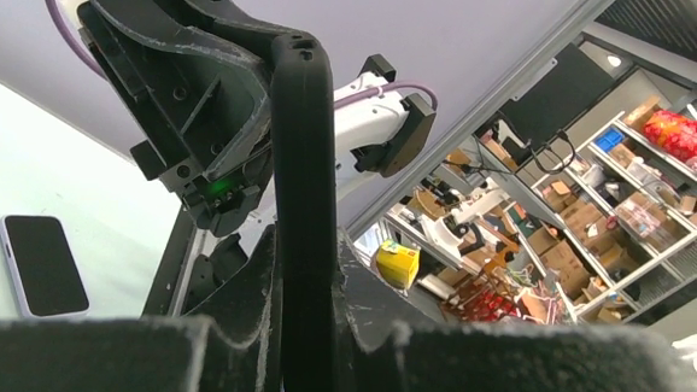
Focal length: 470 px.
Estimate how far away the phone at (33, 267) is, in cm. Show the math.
Physical size ≈ 7.4 cm
Opposite edges: (11, 274), (72, 257)
Size in the image = √((72 - 11)² + (274 - 257)²) = 63 px
Distance = focal length · physical size / size in the image = 470 · 7.4 / 63 = 55.2 cm
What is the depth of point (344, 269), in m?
0.10
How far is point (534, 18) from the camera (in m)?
0.84
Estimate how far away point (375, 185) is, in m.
1.01
